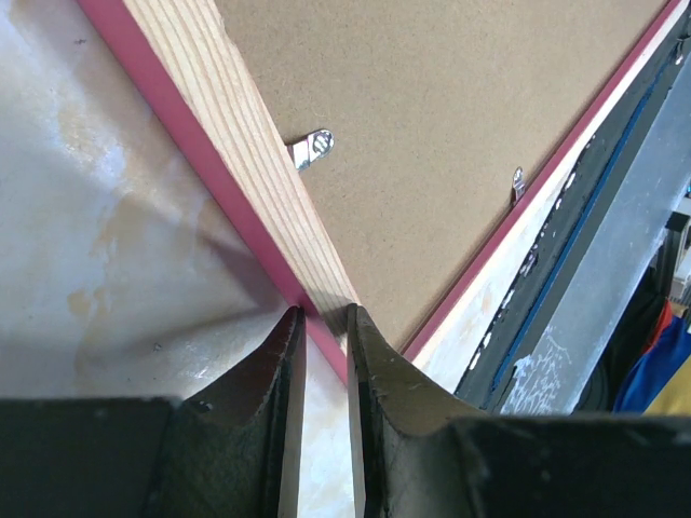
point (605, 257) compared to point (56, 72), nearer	point (56, 72)
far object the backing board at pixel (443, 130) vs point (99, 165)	the backing board at pixel (443, 130)
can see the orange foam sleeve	0
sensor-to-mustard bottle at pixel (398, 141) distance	not visible
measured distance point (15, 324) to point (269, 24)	3.5 in
